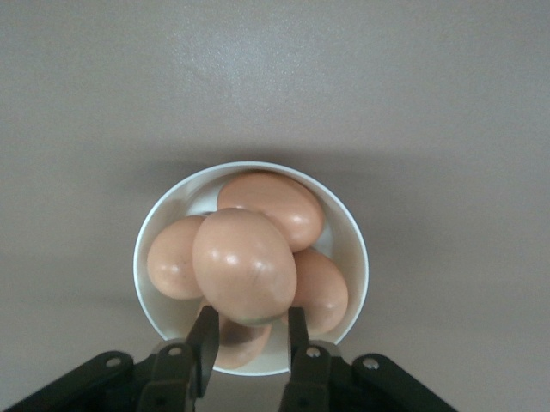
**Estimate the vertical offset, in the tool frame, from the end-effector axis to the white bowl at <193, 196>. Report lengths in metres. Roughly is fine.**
0.06 m up

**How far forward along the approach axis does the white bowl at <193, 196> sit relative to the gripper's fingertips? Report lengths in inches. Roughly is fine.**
1 in

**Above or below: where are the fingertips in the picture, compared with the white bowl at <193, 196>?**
below

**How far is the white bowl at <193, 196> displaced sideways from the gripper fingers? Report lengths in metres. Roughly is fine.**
0.03 m to the left

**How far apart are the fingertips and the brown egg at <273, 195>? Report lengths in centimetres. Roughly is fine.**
7 cm

